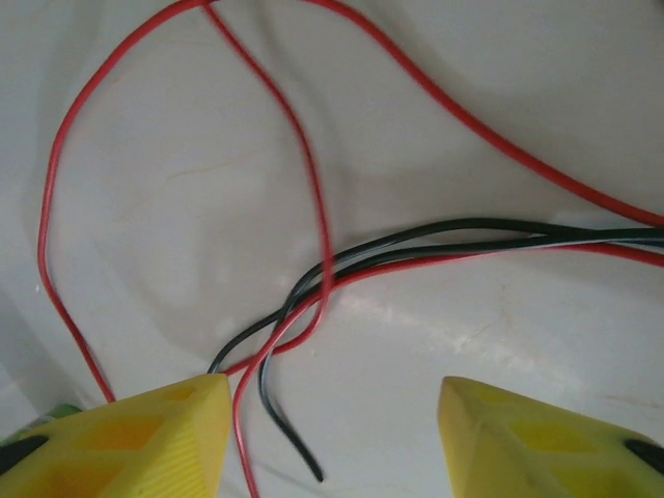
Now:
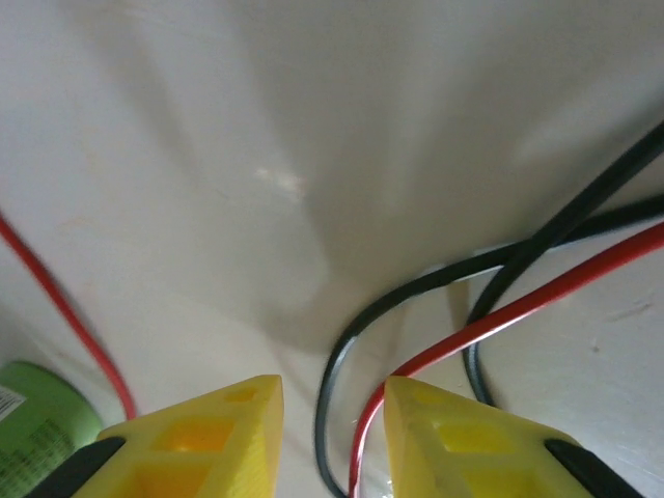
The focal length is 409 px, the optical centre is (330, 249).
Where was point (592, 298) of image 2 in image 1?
[305, 326]
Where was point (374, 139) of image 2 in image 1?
[210, 263]
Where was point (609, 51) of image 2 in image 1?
[271, 229]
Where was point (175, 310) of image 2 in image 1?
[144, 355]
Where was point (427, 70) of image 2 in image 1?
[221, 237]
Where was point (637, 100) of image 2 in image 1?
[285, 244]
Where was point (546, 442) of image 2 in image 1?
on the gripper
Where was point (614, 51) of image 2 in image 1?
[272, 229]
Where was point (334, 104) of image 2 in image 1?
[194, 250]
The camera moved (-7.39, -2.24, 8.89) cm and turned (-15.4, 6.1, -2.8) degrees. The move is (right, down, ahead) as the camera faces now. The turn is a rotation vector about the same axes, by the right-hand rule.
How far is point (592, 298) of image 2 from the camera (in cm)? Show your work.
In image 1: (305, 326)
Lens distortion: small
With the camera's turn undone = (305, 326) rotated by (15.4, -6.1, 2.8) degrees = (260, 213)
Parallax in x = 260 − 592 = -332 px
Pixels from centre = 260 − 330 = -70 px
Depth = (focal length × move right − pixels from centre × move ahead) ÷ parallax = (409 × (-7.39) − (-70) × 8.89) ÷ (-332) = (-3022.51 − (-622.3)) ÷ (-332) = -2400.21 ÷ (-332) = 7.2 cm
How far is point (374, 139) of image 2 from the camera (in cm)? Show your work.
In image 1: (210, 263)
Lens distortion: small
With the camera's turn undone = (210, 263) rotated by (15.4, -6.1, 2.8) degrees = (159, 142)
Parallax in x = 159 − 374 = -215 px
Pixels from centre = 159 − 330 = -171 px
Depth = (focal length × move right − pixels from centre × move ahead) ÷ parallax = (409 × (-7.39) − (-171) × 8.89) ÷ (-215) = (-3022.51 − (-1520.19)) ÷ (-215) = -1502.32 ÷ (-215) = 7.0 cm
